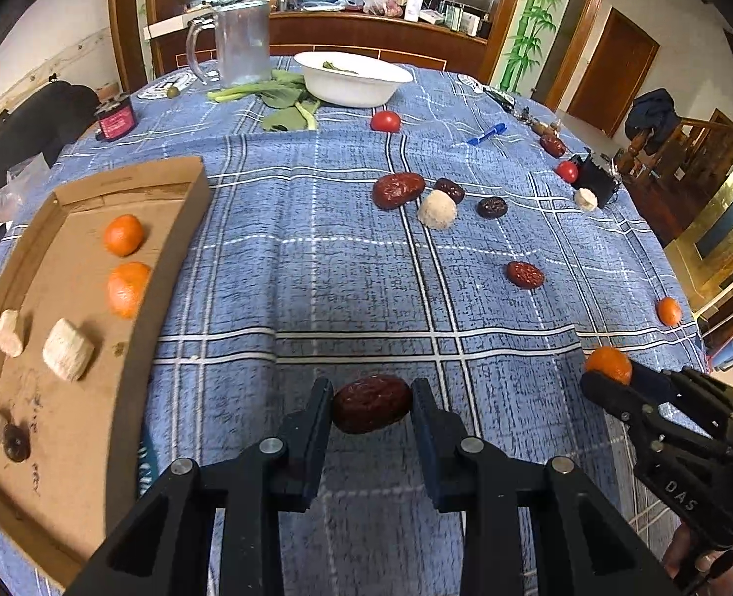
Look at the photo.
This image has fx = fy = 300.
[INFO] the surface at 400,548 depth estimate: 4 inches
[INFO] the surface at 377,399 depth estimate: 4 inches
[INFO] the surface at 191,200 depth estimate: 7 inches
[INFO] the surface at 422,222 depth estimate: 9 inches
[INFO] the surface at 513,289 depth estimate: 8 inches
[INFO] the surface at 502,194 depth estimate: 10 inches
